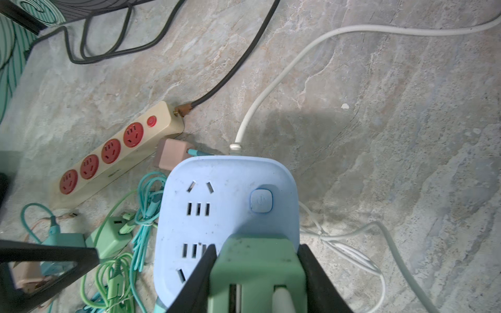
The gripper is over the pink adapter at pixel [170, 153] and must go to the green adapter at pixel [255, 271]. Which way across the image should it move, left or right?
right
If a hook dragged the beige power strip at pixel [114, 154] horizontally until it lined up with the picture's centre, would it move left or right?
right
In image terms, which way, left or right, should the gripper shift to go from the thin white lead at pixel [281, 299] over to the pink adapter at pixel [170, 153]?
left
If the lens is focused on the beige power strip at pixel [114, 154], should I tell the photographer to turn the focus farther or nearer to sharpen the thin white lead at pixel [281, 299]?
nearer
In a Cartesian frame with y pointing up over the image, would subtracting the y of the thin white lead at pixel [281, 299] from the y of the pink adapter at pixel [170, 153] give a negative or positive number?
positive
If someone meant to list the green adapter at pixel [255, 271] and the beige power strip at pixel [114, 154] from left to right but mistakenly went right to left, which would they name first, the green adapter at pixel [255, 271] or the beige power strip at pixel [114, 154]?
the green adapter
